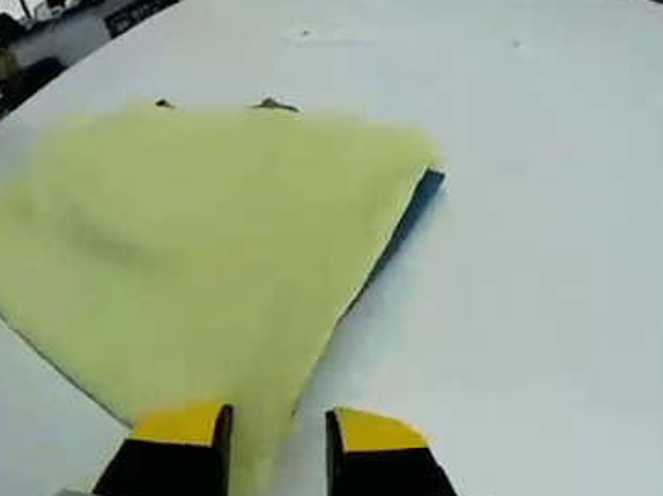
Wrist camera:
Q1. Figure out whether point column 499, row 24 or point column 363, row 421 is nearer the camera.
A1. Point column 363, row 421.

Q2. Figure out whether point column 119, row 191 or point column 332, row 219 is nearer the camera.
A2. Point column 332, row 219.

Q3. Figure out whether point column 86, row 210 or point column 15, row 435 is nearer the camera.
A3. Point column 15, row 435.

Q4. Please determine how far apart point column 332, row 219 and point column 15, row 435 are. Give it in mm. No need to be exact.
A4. Roughly 197 millimetres.

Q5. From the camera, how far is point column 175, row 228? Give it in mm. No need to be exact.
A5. Roughly 209 millimetres.

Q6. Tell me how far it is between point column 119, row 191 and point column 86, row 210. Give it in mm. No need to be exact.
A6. Roughly 28 millimetres.

